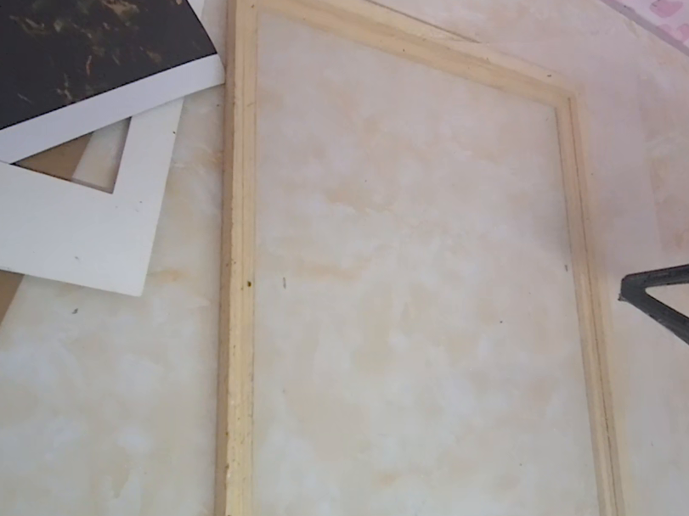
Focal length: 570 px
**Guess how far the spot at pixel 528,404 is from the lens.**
438 mm

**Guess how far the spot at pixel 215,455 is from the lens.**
328 mm

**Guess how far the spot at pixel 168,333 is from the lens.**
331 mm

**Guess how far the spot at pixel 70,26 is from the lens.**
339 mm

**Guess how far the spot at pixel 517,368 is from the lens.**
440 mm

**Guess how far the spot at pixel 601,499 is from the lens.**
450 mm

